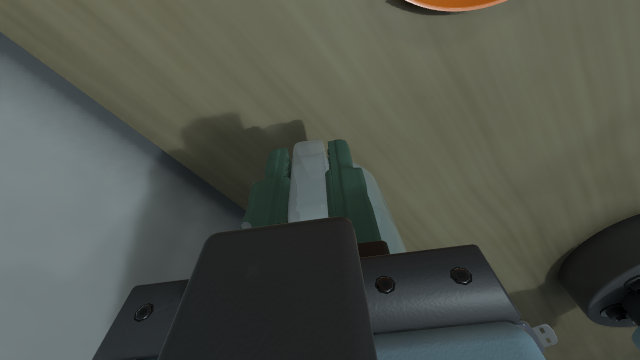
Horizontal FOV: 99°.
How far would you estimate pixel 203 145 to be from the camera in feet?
0.735

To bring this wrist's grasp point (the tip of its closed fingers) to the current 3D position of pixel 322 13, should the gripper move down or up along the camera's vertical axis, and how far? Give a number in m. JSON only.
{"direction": "up", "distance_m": 0.095}

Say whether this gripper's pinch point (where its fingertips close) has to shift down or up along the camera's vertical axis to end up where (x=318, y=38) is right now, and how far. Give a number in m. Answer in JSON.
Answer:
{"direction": "up", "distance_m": 0.084}

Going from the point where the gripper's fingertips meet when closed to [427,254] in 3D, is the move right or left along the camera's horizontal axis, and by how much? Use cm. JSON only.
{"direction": "right", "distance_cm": 3.2}

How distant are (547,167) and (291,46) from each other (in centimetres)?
24.4

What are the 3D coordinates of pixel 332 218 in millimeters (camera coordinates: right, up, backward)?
(3, -8, -56)

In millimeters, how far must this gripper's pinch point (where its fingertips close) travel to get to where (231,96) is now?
90

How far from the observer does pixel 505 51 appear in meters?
0.189

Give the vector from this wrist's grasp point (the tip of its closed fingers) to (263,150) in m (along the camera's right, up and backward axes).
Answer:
(-0.042, 0.016, -0.070)

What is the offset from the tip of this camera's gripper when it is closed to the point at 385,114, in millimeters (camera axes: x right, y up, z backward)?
(55, 42, -55)

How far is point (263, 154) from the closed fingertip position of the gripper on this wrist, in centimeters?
8.5

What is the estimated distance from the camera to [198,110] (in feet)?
0.678

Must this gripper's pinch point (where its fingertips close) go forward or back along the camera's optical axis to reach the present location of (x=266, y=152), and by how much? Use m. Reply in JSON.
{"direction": "forward", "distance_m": 0.072}

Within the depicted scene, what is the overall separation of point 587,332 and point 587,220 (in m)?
0.293

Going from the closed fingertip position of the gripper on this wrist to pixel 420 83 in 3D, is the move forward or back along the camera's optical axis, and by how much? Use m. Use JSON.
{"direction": "forward", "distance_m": 0.042}

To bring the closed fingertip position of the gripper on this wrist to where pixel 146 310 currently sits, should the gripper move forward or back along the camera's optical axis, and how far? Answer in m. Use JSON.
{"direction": "back", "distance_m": 0.088}

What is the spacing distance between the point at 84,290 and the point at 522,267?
41.8cm

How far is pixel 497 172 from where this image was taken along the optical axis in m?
0.249

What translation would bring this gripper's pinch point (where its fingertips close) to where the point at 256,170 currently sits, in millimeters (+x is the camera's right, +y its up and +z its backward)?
(-50, 0, -82)

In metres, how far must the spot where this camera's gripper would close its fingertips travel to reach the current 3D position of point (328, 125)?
0.069
